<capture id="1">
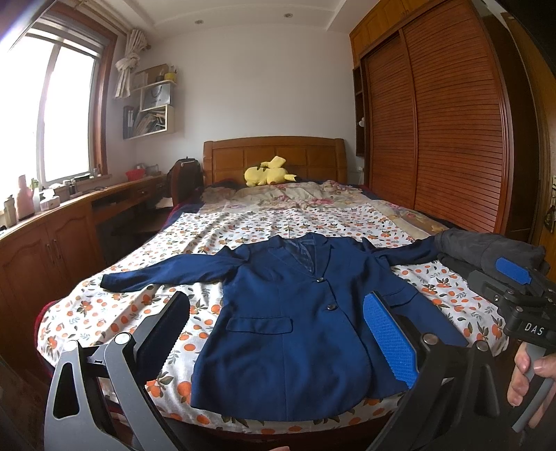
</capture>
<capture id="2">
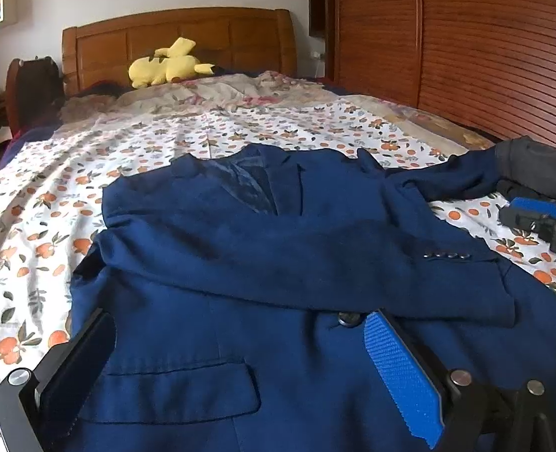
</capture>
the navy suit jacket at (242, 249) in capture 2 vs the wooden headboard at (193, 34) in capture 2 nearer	the navy suit jacket
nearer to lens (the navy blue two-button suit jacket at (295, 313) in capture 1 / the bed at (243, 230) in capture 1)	the navy blue two-button suit jacket
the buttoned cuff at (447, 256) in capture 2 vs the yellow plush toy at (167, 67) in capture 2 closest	the buttoned cuff
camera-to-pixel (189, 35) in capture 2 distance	156 cm
